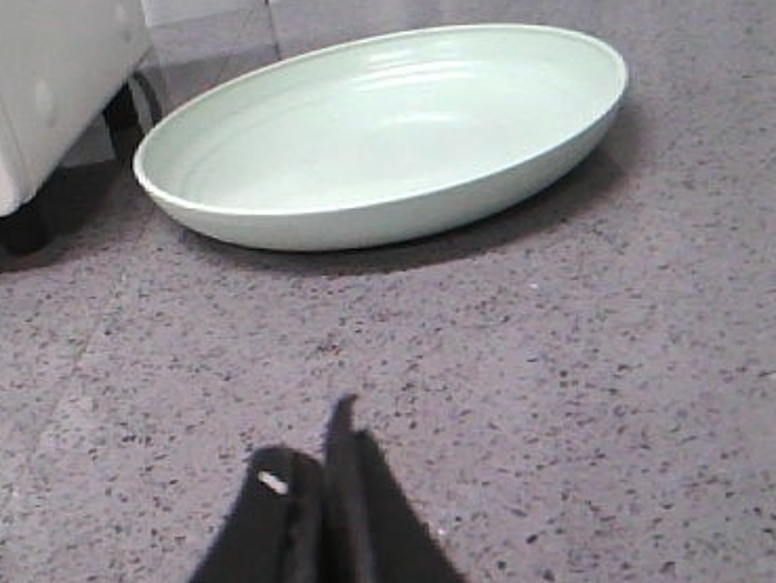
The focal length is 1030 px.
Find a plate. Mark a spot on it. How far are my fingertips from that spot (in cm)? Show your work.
Where the fingertips would meet: at (325, 523), depth ≈ 11.7 cm
Plate: at (411, 135), depth ≈ 44.3 cm
Forward = object depth − fingertip depth = 44.3 − 11.7 = 32.6 cm
Right of the fingertips ≈ 4.5 cm
Down from the fingertips ≈ -7.6 cm
Distance = √(forward² + right² + down²) = √(32.6² + 4.5² + (-7.6)²) = 33.8 cm
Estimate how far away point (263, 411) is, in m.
0.29
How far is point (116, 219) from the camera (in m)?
0.44
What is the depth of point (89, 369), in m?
0.33
